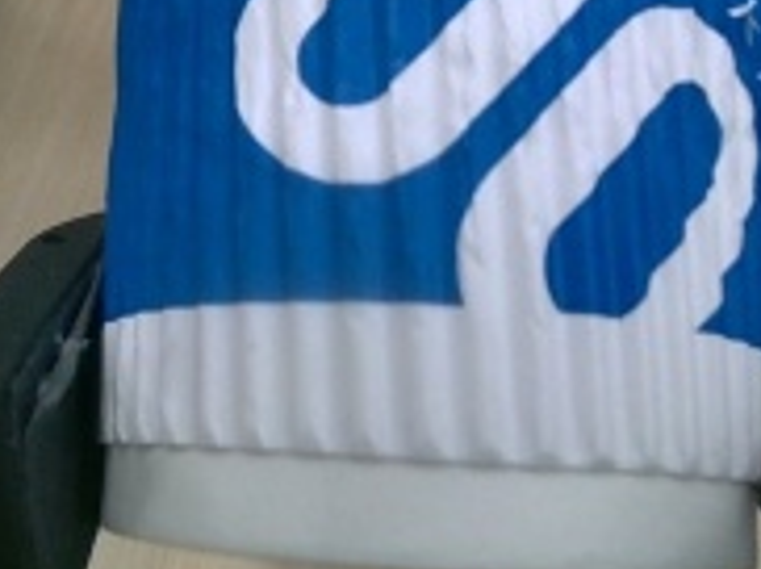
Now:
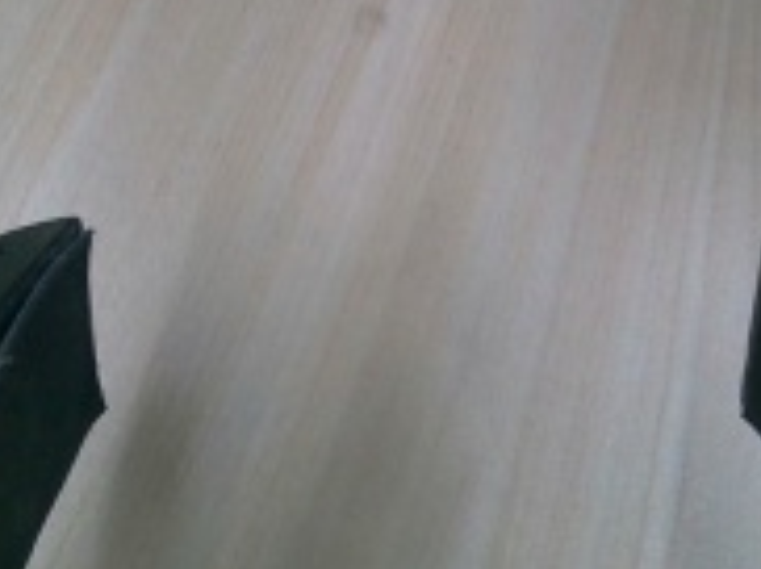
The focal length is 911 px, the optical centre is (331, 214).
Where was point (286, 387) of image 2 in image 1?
out of view
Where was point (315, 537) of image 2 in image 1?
out of view
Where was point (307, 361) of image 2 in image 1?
out of view
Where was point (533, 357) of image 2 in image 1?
out of view
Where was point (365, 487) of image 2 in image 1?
out of view
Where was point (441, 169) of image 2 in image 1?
out of view
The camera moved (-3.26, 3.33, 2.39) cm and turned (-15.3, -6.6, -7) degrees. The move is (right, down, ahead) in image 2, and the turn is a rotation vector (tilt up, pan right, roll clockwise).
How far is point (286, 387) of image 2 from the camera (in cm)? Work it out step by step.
Match in image 1: out of view, so can't triangulate
Depth ≈ 13.4 cm
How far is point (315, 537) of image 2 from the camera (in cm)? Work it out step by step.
Match in image 1: out of view, so can't triangulate
Depth ≈ 12.7 cm
